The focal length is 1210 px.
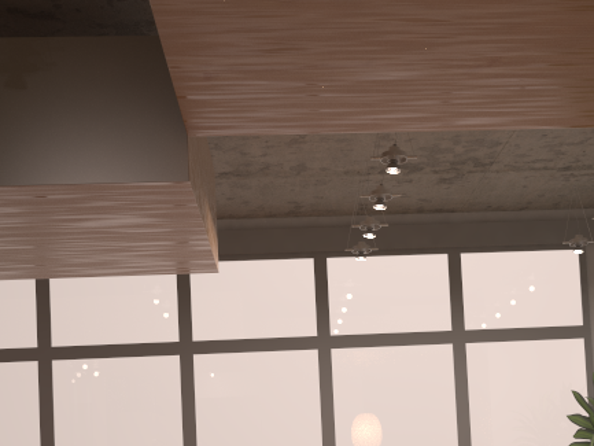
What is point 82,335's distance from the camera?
9.04 meters

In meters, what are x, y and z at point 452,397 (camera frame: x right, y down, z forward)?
(1.16, 1.30, 8.98)

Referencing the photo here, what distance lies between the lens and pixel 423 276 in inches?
361

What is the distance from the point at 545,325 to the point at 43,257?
431 cm

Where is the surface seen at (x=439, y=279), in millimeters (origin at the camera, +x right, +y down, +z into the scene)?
(1080, 422, 9161)

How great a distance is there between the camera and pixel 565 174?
818 cm

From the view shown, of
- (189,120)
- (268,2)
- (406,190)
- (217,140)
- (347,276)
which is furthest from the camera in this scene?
(347,276)

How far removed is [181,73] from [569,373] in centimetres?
576

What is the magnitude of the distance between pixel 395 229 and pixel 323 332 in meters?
0.95

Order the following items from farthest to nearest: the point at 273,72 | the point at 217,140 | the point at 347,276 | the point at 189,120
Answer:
the point at 347,276, the point at 217,140, the point at 189,120, the point at 273,72

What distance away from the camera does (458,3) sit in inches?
139

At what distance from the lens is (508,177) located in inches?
323

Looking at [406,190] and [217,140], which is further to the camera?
[406,190]

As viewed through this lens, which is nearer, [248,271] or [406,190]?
[406,190]

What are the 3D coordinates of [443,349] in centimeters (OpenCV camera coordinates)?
(110, 95, 905)

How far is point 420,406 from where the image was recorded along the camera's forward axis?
353 inches

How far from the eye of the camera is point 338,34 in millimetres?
3753

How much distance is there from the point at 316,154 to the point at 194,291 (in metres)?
2.08

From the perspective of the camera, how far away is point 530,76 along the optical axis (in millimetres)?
4176

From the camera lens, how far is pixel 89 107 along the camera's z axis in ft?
15.8

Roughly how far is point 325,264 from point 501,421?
178cm

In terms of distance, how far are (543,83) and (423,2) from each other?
2.97 feet
